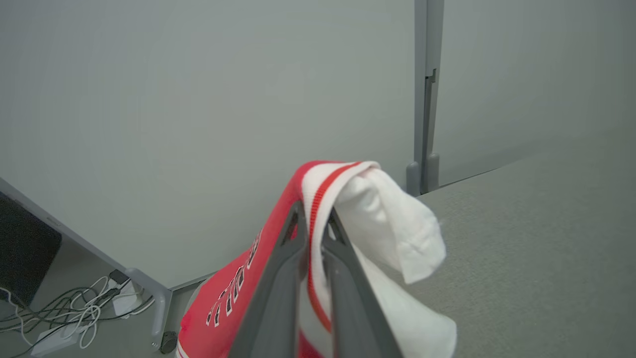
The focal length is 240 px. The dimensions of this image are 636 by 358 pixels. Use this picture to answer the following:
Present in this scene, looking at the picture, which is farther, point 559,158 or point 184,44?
point 559,158

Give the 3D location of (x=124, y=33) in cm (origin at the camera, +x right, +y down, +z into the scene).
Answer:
(-26.6, -21.7, 32.2)

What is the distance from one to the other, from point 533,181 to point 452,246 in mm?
240

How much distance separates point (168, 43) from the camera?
34.2 cm

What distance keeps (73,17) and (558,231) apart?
2.510 ft

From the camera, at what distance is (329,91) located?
450mm

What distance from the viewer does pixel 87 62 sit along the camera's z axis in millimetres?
331

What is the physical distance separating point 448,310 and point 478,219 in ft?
0.599

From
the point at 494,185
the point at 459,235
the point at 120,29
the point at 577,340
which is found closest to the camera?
the point at 577,340

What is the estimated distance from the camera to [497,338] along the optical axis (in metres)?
0.292

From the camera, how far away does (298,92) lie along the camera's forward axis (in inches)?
17.28

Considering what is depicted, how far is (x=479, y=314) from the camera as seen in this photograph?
315 millimetres

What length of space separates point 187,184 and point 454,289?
50.6cm

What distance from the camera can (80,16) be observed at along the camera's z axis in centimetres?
29.5

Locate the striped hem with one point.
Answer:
(322, 174)

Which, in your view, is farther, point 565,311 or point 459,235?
point 459,235

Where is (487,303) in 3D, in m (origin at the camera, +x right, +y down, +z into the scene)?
(0.231, 0.154, 0.322)

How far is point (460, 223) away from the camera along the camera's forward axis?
0.427 m
